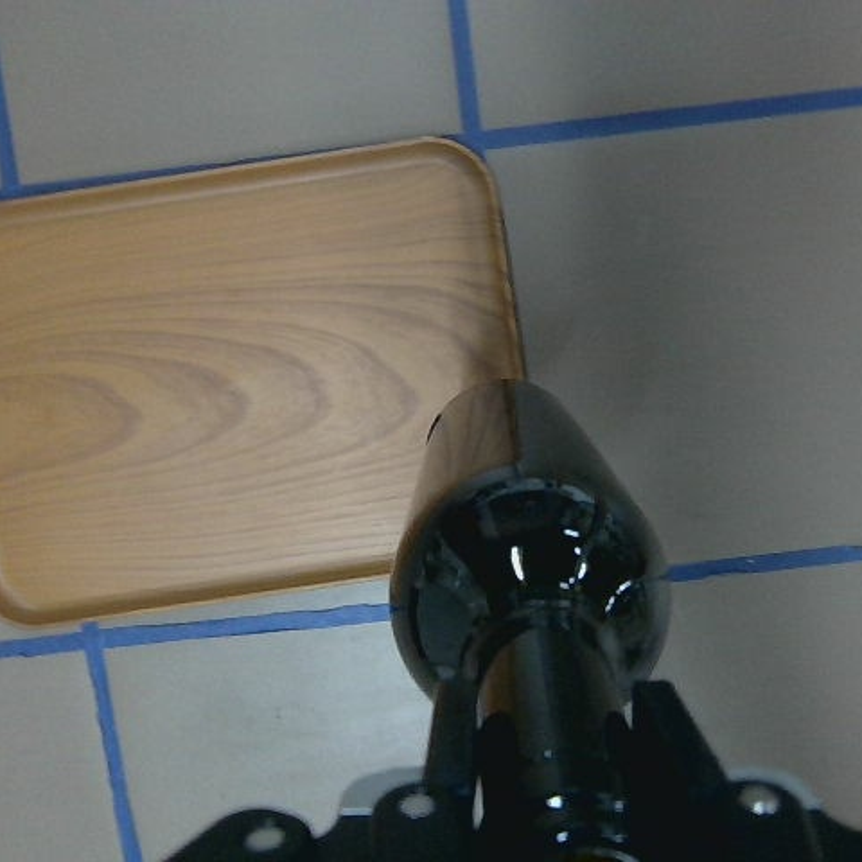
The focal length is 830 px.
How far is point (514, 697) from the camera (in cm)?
15.2
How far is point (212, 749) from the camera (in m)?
0.47
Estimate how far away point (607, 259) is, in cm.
43.8
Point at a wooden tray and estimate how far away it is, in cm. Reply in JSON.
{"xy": [193, 372], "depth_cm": 44.0}
